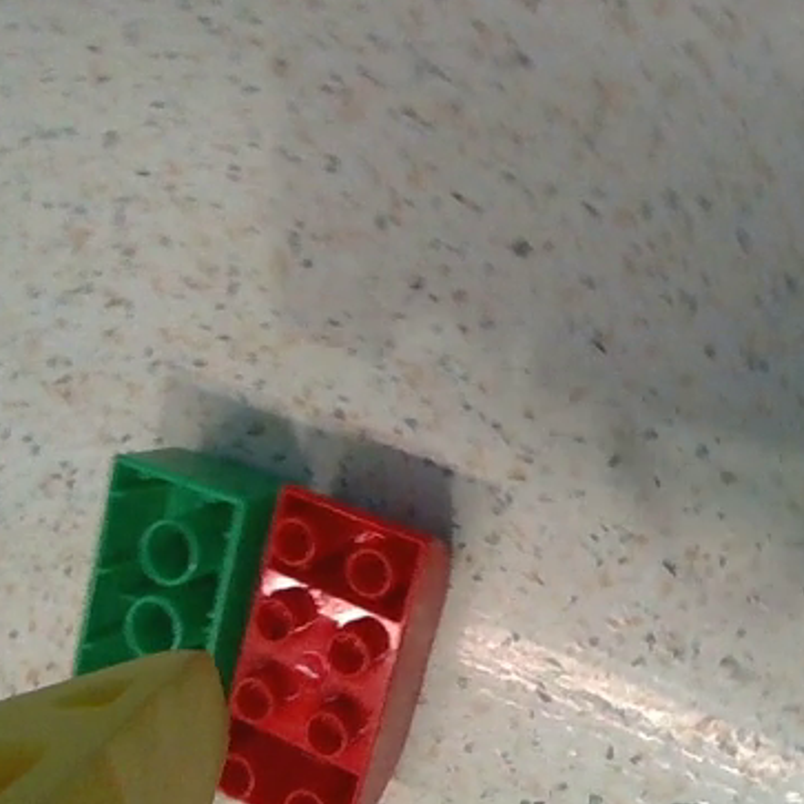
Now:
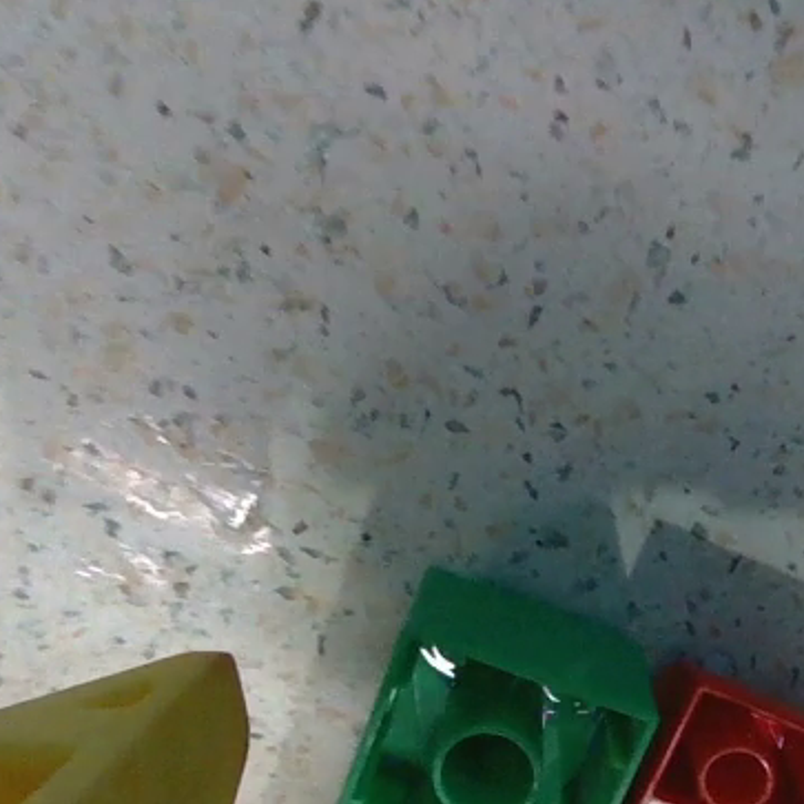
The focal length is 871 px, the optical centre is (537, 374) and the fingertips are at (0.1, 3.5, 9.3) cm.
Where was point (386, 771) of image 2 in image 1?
[116, 552]
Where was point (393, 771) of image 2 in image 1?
[119, 552]
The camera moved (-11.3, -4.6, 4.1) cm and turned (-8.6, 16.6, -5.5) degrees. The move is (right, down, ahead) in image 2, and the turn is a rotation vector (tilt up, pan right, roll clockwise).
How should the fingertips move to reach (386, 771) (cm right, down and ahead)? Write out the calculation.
Same point in image 1: (116, 552)
Lens distortion: small
Corrected for the turn = (116, 552) rotated by (8.6, -16.6, 5.5) degrees = (-259, 379)
Shift in x = -259 - 386 = -645 px
Pixels from centre = -259 - 537 = -796 px
Depth = (focal length * move right - pixels from centre * move ahead) / shift = (871 * (-11.3) - (-796) * 4.1) / (-645) = (-9842.3 - (-3263.6)) / (-645) = -6578.7 / (-645) = 10.2 cm
Right of the camera = (x - centre x) * depth / focal length = (386 - 537) * 10.2 / 871 = -1.8 cm
Down from the camera = (y - centre y) * depth / focal length = (771 - 374) * 10.2 / 871 = 4.6 cm
From the fingertips = (right, down, depth) - fingertips = (-1.8, 4.6, 10.2) - (0.1, 3.5, 9.3) = (-1.9, 1.1, 0.9) cm
Between the fingers? maybe
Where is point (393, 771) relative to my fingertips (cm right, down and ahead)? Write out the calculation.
Same point in image 1: (119, 552)
Lens distortion: small
Corrected for the turn = (119, 552) rotated by (8.6, -16.6, 5.5) degrees = (-254, 380)
Shift in x = -254 - 393 = -647 px
Pixels from centre = -254 - 537 = -791 px
Depth = (focal length * move right - pixels from centre * move ahead) / shift = (871 * (-11.3) - (-791) * 4.1) / (-647) = (-9842.3 - (-3243.1)) / (-647) = -6599.2 / (-647) = 10.2 cm
Right of the camera = (x - centre x) * depth / focal length = (393 - 537) * 10.2 / 871 = -1.7 cm
Down from the camera = (y - centre y) * depth / focal length = (771 - 374) * 10.2 / 871 = 4.6 cm
From the fingertips = (right, down, depth) - fingertips = (-1.7, 4.6, 10.2) - (0.1, 3.5, 9.3) = (-1.8, 1.1, 0.9) cm
Between the fingers? maybe
